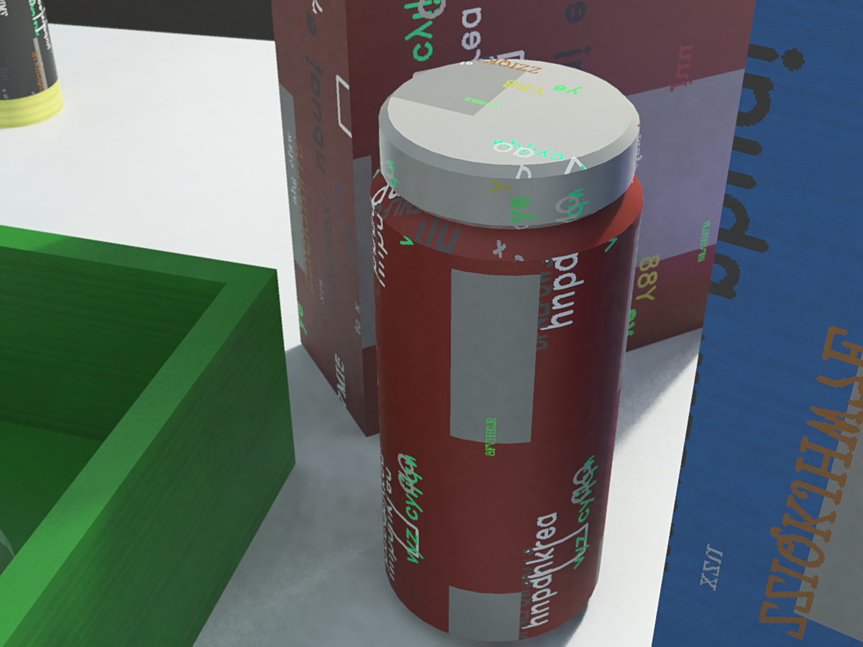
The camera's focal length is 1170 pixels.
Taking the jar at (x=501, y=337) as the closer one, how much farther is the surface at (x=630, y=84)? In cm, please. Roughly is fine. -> 11 cm
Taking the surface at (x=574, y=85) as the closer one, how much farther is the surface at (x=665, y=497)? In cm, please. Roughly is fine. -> 10 cm
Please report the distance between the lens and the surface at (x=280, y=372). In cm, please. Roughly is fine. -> 35 cm
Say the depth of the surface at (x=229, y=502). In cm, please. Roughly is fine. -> 33 cm
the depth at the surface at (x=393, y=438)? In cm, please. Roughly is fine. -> 29 cm
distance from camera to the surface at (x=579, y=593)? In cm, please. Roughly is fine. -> 32 cm
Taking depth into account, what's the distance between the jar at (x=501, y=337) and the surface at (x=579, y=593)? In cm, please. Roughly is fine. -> 10 cm
